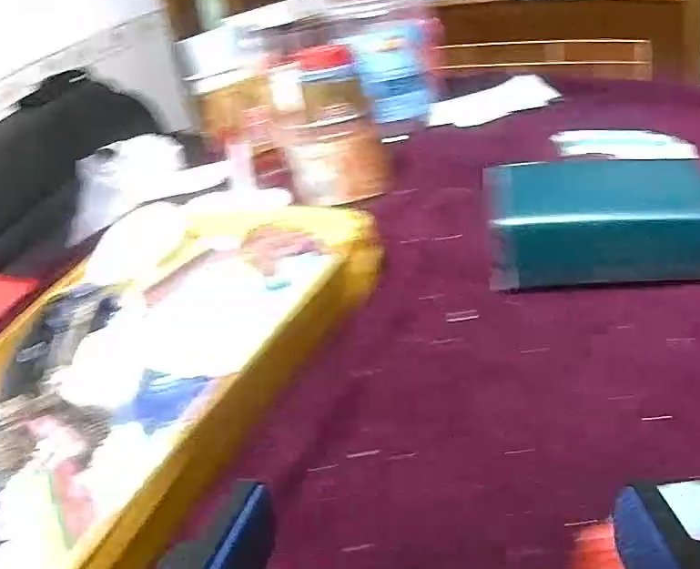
### farther from camera: the surface at (421,416) than the surface at (451,531)? Format: JSON
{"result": true}

### Nearer to camera: the surface at (31,110), or the surface at (159,407)? Format: JSON
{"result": "surface at (159,407)"}

### If I'm looking through this camera, how far away is the surface at (40,100) (cm)? Format: JSON
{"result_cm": 135.9}

### From where this photo was taken, how far away is the surface at (370,495) (cm)? Format: JSON
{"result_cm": 23.5}

### What's the depth to the surface at (295,1) (cm)? Format: JSON
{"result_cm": 139.4}

### If I drew a straight line from the surface at (31,110) to the surface at (295,1), how long would it be (cm)? Format: JSON
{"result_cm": 77.9}

